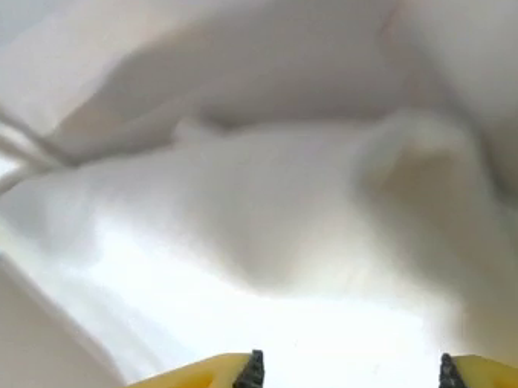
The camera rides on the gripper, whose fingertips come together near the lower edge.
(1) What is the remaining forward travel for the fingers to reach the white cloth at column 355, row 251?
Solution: 0.014 m
